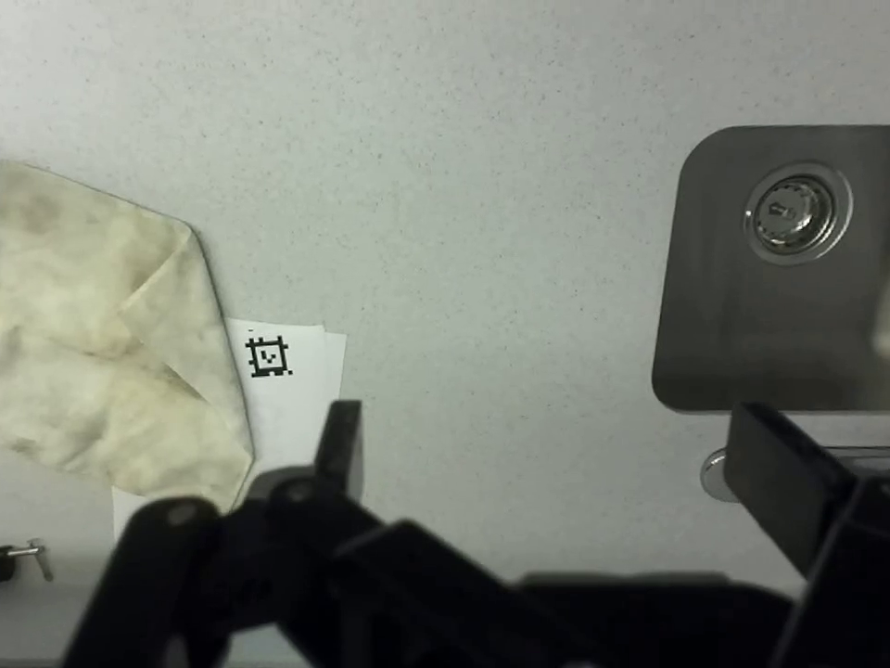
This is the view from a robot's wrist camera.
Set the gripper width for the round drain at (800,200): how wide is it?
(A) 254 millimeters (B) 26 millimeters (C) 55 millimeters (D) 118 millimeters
D
